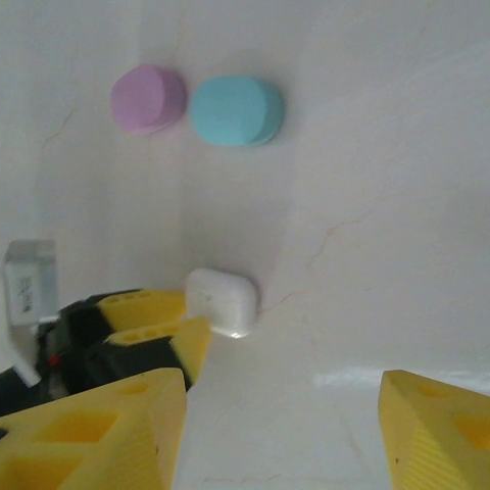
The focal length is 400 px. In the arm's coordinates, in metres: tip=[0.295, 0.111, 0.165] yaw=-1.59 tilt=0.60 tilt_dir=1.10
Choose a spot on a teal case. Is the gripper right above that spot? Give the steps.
Teal case: pixel (236, 111)
Going straight down, the gripper lands at: (426, 258)
Gap right in the image ≈ -0.110 m
Gap up in the image ≈ 0.080 m
Image right, in the arm's axes = (cos(yaw), sin(yaw)) = (cos(-1.59), sin(-1.59)) = (-0.019, -1.000)
Image up, in the arm's axes = (-sin(yaw), cos(yaw)) = (1.000, -0.019)
Move = gap right × image right + gap up × image up = -0.110 × (-0.019, -1.000) + 0.080 × (1.000, -0.019) = (0.082, 0.108) m
New position = tip + move = (0.295, 0.111) + (0.082, 0.108) = (0.377, 0.219) m
Distance to move = √(0.082² + 0.108²) = 0.136 m
Lined up (within 0.02 m)? 0.136 ≥ 0.02, so no
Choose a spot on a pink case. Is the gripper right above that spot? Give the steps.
Pink case: pixel (148, 99)
Going straight down, the gripper lands at: (426, 258)
Gap right in the image ≈ -0.186 m
Gap up in the image ≈ 0.092 m
Image right, in the arm's axes = (cos(yaw), sin(yaw)) = (cos(-1.59), sin(-1.59)) = (-0.019, -1.000)
Image up, in the arm's axes = (-sin(yaw), cos(yaw)) = (1.000, -0.019)
Move = gap right × image right + gap up × image up = -0.186 × (-0.019, -1.000) + 0.092 × (1.000, -0.019) = (0.096, 0.184) m
New position = tip + move = (0.295, 0.111) + (0.096, 0.184) = (0.391, 0.295) m
Distance to move = √(0.096² + 0.184²) = 0.208 m
Lined up (within 0.02 m)? 0.208 ≥ 0.02, so no
